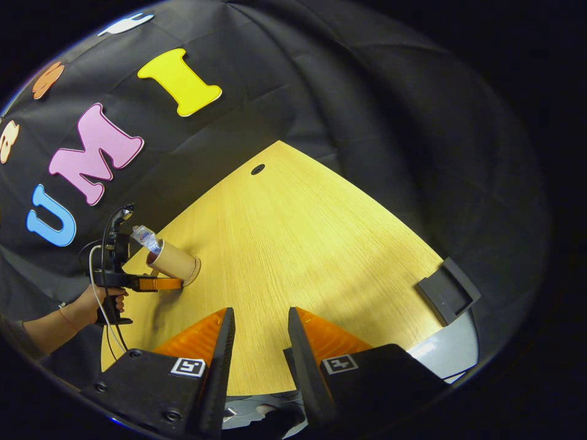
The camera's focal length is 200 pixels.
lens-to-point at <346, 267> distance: 25.5 centimetres.
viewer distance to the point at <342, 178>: 38.6 centimetres.
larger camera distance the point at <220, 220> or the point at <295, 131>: The point at <295, 131>.
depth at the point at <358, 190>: 34.0 centimetres.
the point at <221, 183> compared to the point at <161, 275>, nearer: The point at <161, 275>.
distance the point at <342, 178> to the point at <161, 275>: 57.1 centimetres.
